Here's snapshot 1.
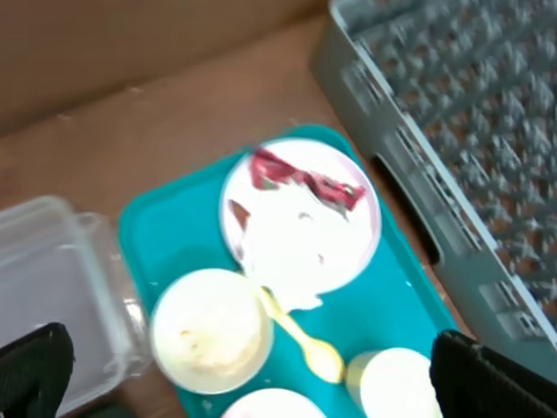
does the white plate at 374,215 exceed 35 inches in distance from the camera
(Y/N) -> N.
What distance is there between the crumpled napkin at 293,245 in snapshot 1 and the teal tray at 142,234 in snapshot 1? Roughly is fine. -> 7 inches.
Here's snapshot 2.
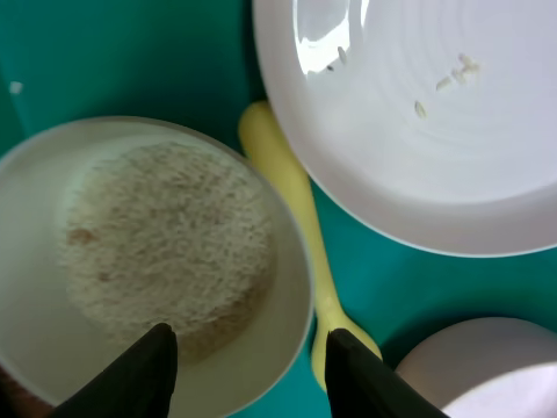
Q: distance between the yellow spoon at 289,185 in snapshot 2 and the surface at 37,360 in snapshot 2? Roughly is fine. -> 5 inches.
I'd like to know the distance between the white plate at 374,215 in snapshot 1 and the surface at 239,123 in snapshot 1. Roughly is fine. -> 8 inches.
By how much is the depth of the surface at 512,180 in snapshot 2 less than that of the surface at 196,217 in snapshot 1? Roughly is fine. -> 11 inches.
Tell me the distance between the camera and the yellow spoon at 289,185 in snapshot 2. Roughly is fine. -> 6 inches.
